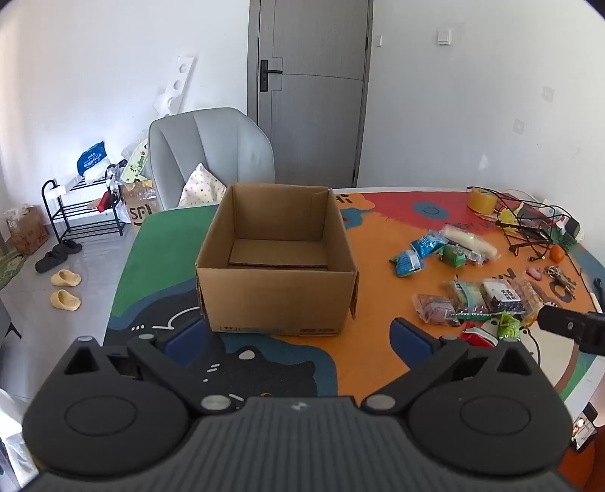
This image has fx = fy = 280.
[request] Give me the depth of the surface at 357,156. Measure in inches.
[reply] Somewhere near 84.9 inches.
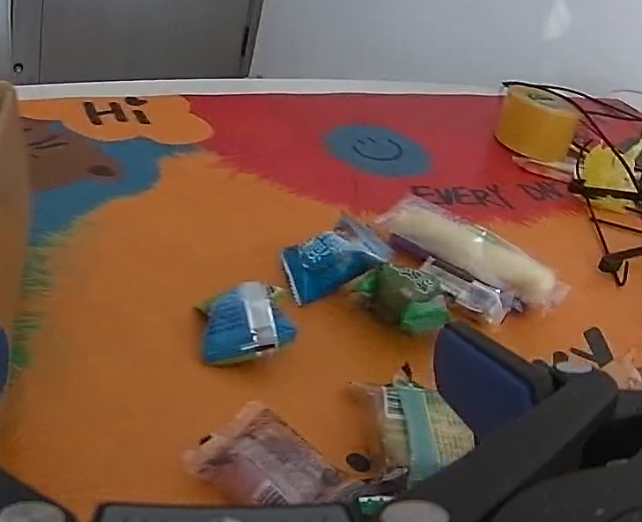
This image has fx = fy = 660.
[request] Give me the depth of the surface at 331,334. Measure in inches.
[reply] Somewhere near 14.5 inches.
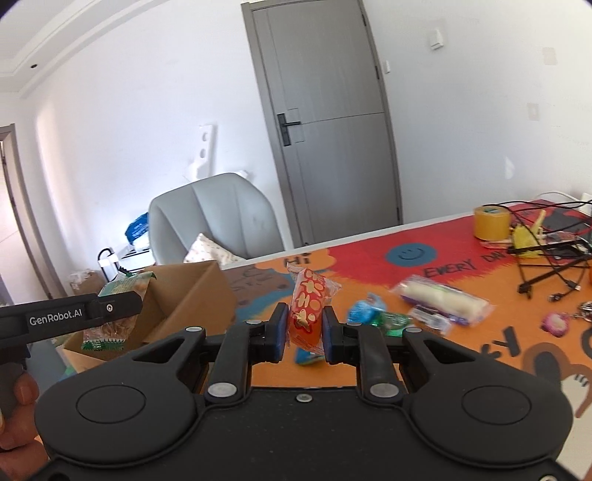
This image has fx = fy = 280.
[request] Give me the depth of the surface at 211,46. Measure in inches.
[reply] Somewhere near 60.3 inches.
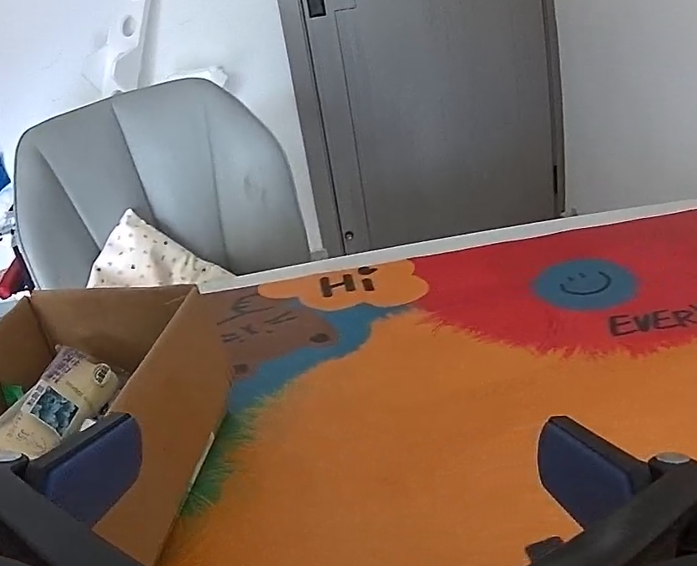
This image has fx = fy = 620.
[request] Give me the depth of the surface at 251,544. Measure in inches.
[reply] Somewhere near 13.3 inches.
